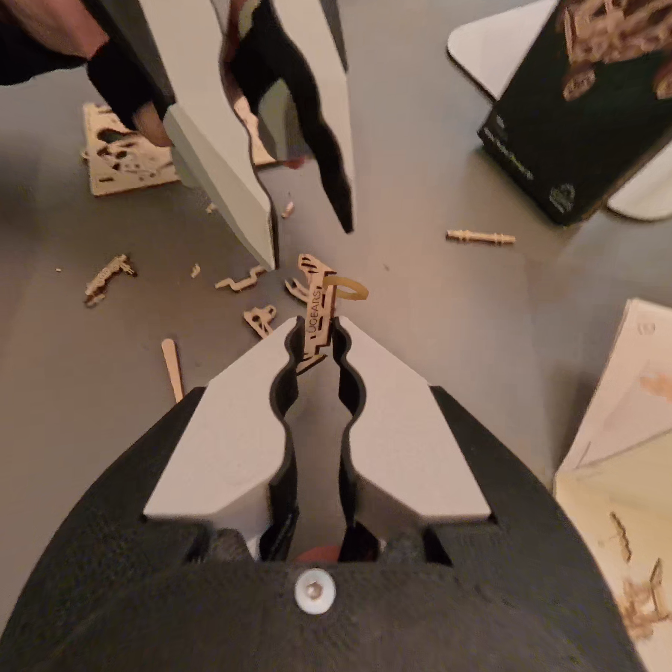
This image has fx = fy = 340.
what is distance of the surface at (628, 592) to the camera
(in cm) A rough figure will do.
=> 15 cm
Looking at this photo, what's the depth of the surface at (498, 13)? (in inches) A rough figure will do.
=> 13 in
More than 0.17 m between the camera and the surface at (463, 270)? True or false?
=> true
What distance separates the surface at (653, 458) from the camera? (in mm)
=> 130 mm
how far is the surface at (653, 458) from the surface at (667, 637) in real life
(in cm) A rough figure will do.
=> 8 cm
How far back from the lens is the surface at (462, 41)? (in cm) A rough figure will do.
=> 31 cm
